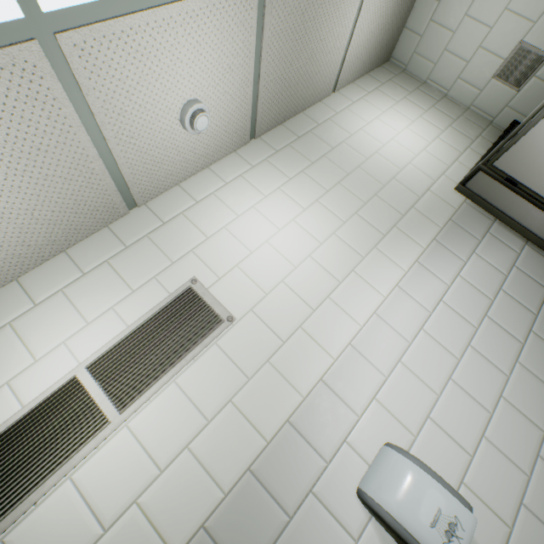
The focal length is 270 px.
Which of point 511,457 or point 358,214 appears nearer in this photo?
point 511,457

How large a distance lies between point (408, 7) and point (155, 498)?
3843mm

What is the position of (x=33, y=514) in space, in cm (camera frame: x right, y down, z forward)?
(-89, 91, 102)

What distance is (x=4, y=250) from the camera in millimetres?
1242

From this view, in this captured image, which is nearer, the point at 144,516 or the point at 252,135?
the point at 144,516

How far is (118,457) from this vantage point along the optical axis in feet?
3.69

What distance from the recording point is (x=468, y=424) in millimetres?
1354

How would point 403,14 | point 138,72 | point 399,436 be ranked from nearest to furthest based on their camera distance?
point 138,72, point 399,436, point 403,14

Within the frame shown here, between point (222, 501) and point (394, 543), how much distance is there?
2.39 feet

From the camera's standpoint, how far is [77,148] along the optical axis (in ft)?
3.85

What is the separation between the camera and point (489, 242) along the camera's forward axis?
1.90 meters

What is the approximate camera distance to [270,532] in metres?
1.08

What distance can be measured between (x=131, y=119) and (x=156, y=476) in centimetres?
156

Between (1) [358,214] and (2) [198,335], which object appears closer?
(2) [198,335]

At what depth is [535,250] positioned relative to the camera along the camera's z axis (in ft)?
6.30

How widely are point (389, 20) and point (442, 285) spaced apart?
90.4 inches

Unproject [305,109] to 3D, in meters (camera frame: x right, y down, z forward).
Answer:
(0.28, -1.37, 2.28)

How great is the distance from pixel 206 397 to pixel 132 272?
77 centimetres

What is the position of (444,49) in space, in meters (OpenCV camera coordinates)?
(1.58, -2.03, 2.49)

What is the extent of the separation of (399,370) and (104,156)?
1819mm

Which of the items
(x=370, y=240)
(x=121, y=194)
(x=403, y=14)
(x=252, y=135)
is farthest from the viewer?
(x=403, y=14)

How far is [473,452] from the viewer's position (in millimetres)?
1300

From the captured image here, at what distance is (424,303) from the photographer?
1.62 meters
